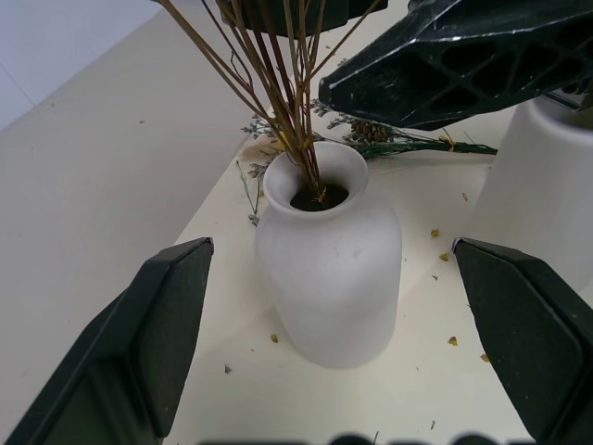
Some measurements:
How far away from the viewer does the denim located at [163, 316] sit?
Not in frame
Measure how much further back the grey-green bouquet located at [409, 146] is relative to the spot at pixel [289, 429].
Around 0.130m
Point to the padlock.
No padlock in this image
